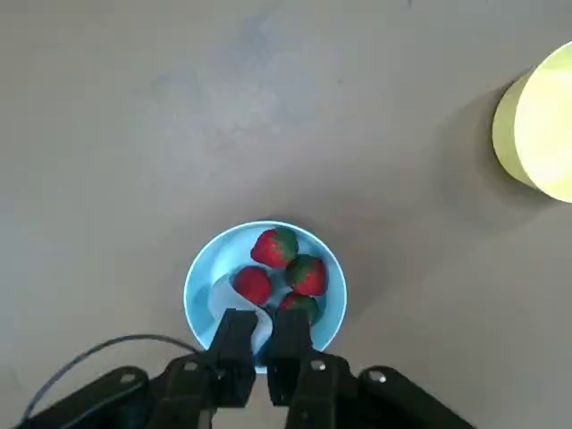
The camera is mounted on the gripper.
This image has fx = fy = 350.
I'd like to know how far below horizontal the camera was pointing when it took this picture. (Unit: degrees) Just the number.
81
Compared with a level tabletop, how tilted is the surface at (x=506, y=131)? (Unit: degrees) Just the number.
75
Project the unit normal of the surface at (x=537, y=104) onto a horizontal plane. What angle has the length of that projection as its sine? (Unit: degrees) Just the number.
2
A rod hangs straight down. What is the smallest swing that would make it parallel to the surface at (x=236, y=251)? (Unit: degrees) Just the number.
75
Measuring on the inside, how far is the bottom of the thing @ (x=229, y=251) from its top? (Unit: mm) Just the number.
41
